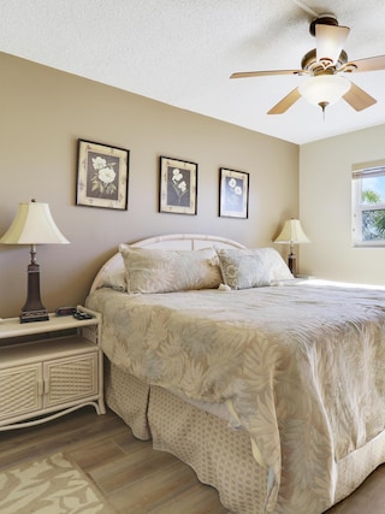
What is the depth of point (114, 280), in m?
2.594
